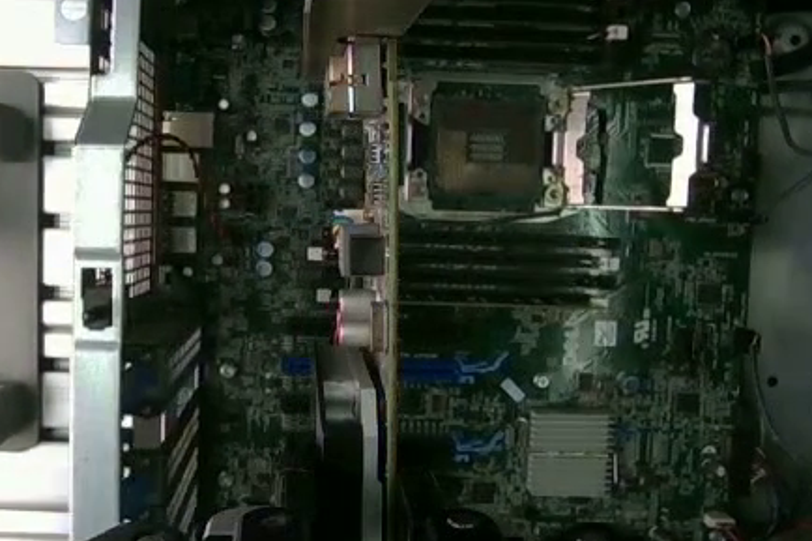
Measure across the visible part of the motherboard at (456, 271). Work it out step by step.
Physical size ≈ 29.8 cm
Edge pixels: (177, 268), (748, 275)
Apparent size = sqrt((748 - 177)^2 + (275 - 268)^2) = 571 px
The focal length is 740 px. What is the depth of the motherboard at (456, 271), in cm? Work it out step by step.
Depth = focal length * physical size / apparent size = 740 * 29.8 / 571 = 38.6 cm
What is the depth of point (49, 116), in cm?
40.1
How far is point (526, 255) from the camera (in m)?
0.383
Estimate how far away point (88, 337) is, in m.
0.237
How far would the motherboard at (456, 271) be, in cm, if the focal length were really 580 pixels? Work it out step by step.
Depth = focal length * physical size / apparent size = 580 * 29.8 / 571 = 30.3 cm
